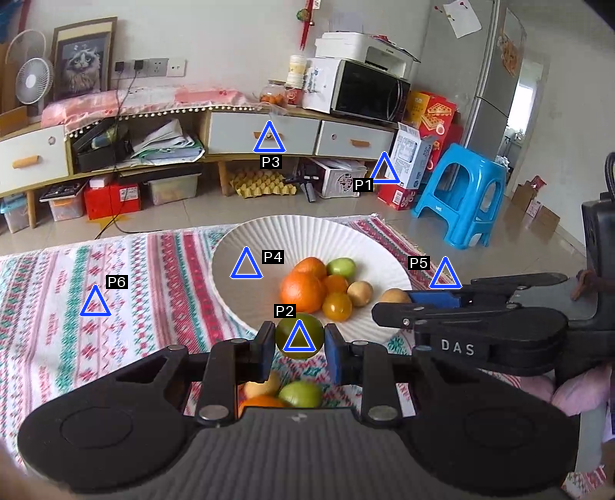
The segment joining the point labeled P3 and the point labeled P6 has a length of 100.0cm.
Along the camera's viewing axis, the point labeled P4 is 30.7cm out.
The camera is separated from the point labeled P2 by 14.5cm.
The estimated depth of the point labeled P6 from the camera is 24.4cm.
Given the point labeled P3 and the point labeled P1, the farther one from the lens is the point labeled P1.
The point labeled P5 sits 40.3cm from the camera.
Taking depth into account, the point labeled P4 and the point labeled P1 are 138.7cm apart.
